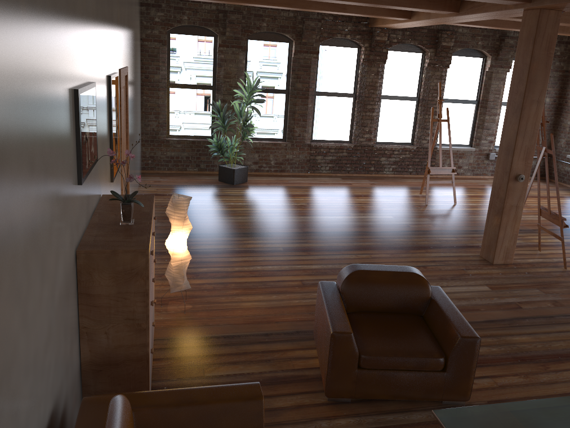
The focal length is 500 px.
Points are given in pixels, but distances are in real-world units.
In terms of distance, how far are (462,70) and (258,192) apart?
5523 millimetres

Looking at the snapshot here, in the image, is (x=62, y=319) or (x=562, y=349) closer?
(x=62, y=319)

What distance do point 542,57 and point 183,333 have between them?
4.93m

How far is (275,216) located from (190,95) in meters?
3.57

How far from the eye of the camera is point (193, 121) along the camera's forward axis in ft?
32.5

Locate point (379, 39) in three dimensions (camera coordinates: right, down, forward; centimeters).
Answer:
(189, -349, 986)

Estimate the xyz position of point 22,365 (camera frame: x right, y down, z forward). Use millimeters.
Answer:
(-955, 549, 1846)

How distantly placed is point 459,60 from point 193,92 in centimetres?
579

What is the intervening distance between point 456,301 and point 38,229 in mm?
4401

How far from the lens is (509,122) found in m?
6.01

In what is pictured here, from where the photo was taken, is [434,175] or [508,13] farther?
[434,175]

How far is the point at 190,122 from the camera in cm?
990

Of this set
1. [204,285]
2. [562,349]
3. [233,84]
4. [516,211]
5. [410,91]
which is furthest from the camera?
[410,91]

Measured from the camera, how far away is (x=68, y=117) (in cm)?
261

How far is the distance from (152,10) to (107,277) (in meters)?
7.39

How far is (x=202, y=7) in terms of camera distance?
911cm

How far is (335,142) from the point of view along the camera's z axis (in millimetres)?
10664

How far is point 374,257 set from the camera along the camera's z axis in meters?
6.34

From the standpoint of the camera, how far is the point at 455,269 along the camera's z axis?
615cm

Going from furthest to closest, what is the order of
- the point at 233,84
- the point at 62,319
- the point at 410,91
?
1. the point at 410,91
2. the point at 233,84
3. the point at 62,319

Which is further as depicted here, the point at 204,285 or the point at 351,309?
the point at 204,285

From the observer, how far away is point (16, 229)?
174 cm

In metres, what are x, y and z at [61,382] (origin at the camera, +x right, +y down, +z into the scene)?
(-1.11, 0.83, 2.52)
